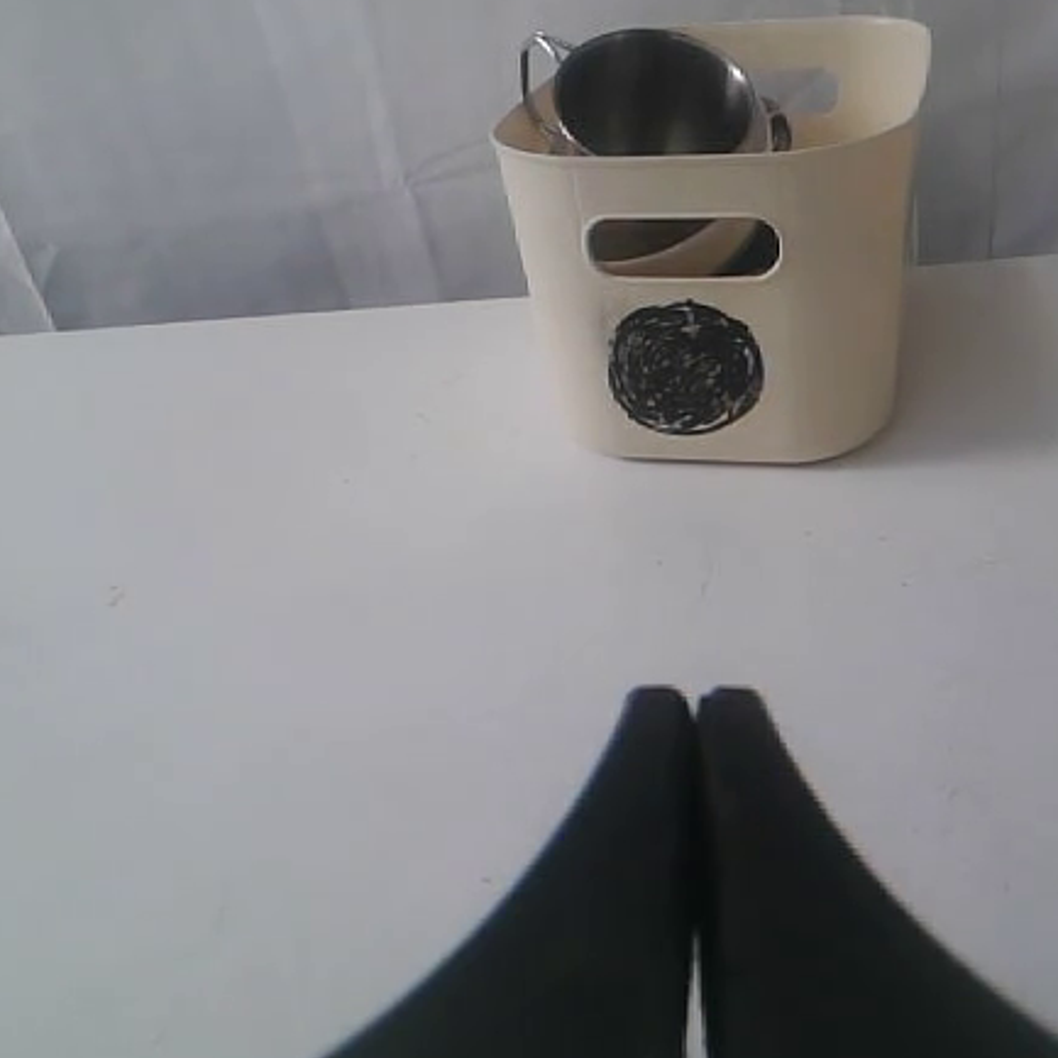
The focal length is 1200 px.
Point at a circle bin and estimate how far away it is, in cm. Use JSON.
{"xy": [770, 367], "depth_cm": 49.3}
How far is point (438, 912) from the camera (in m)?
0.332
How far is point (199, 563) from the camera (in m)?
0.503
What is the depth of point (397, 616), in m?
0.457
